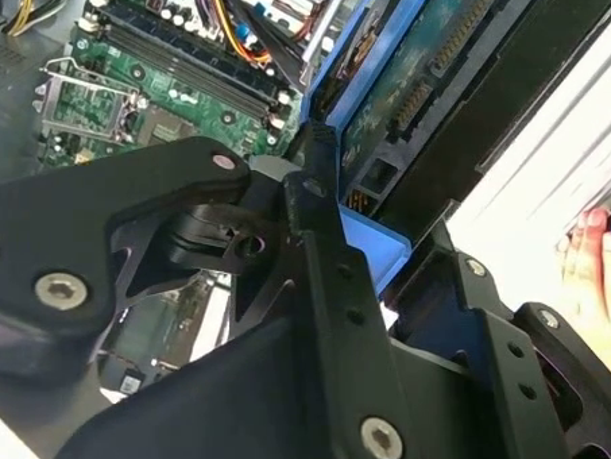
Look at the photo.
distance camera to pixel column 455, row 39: 4.3 inches
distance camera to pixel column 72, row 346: 2.5 inches
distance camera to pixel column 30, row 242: 2.8 inches
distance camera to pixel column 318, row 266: 3.4 inches
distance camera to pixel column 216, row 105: 16.5 inches
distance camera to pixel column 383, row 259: 4.8 inches
